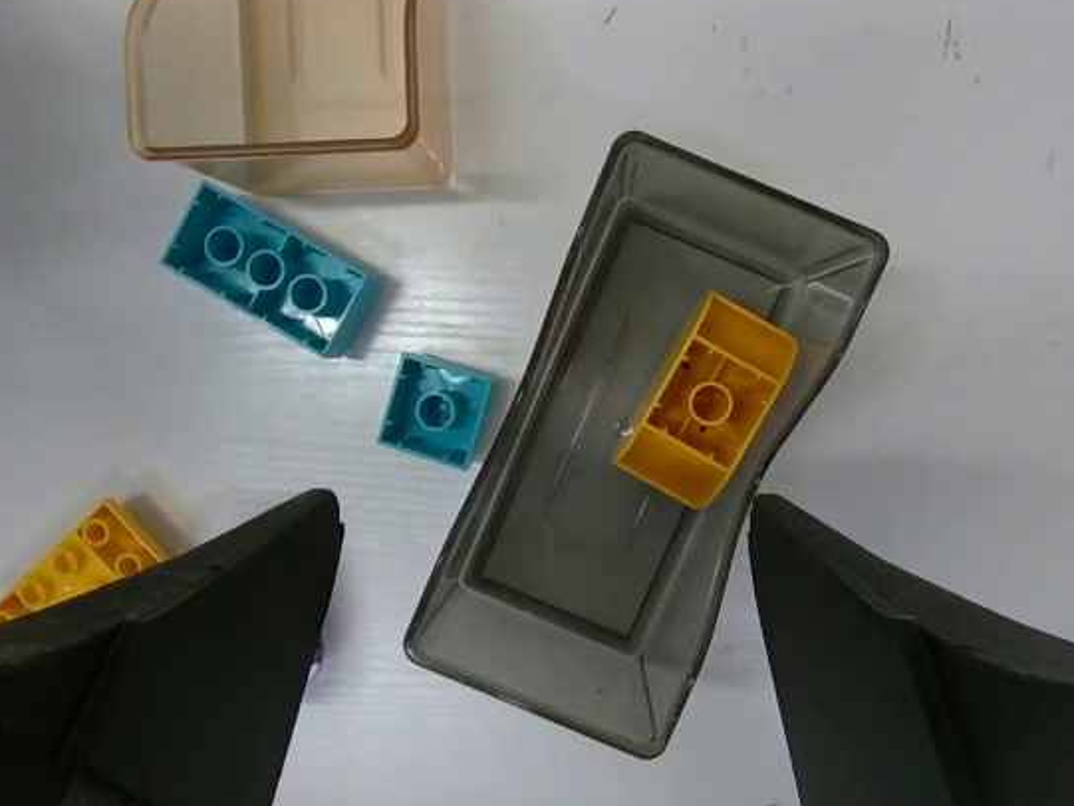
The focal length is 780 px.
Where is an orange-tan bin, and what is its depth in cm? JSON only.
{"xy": [286, 50], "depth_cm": 27.0}
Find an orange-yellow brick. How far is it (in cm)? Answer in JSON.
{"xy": [78, 560], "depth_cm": 26.4}
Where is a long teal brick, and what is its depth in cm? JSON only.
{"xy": [267, 270], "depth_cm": 26.2}
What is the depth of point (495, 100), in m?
0.270
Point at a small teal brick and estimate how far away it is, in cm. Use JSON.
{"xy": [435, 411], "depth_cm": 26.6}
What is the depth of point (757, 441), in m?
0.238
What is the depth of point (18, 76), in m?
0.273
